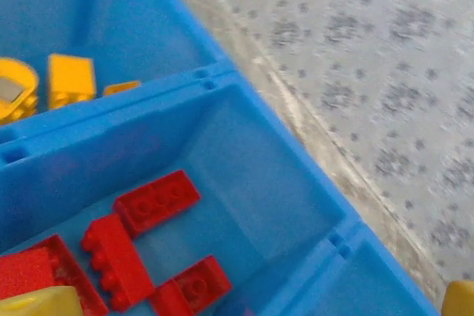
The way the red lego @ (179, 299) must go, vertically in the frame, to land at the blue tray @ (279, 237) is up.
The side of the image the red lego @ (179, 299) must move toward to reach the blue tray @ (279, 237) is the right.
